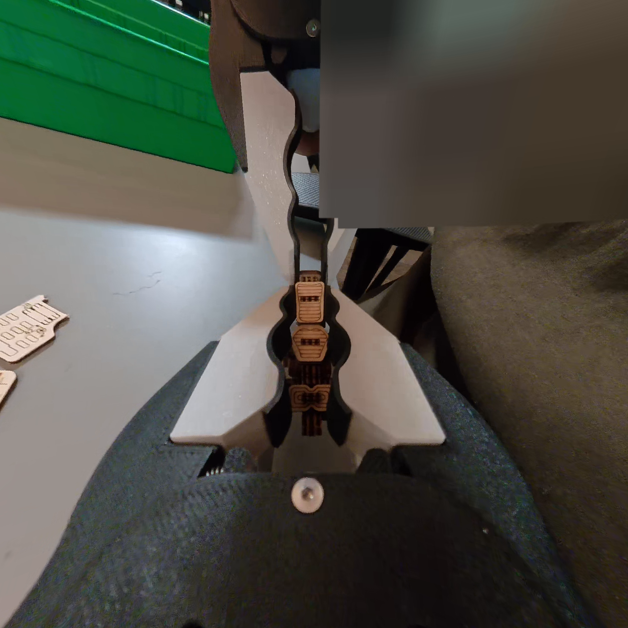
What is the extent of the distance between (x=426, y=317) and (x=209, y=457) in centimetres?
20.3

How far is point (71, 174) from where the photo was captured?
0.236 metres

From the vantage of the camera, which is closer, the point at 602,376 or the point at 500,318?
the point at 602,376

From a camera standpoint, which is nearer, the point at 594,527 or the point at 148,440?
the point at 148,440

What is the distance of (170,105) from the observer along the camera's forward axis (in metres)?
0.268

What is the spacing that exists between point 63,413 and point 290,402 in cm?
11.7

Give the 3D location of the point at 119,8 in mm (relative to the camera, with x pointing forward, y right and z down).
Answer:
(331, -242, -381)

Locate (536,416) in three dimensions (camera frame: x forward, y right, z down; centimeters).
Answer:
(11.1, 9.2, 4.3)

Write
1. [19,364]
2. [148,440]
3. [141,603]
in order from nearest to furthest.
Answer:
1. [141,603]
2. [148,440]
3. [19,364]

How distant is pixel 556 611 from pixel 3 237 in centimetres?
29.4

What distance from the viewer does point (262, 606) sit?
1.51 inches

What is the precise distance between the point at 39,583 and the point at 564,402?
156 millimetres

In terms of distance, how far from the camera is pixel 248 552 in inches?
1.70

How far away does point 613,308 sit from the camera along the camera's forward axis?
0.110m

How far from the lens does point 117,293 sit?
18.2 cm

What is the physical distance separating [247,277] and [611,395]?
0.228 metres

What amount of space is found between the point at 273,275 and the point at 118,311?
124 millimetres

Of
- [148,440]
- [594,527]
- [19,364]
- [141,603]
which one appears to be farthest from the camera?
[19,364]

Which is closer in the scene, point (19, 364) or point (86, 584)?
point (86, 584)

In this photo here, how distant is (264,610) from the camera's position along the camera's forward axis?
0.125 feet

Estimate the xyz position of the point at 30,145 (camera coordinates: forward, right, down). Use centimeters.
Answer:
(24.0, -25.7, -15.3)

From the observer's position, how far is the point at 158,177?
0.282 meters

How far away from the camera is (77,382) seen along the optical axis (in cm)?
14.2
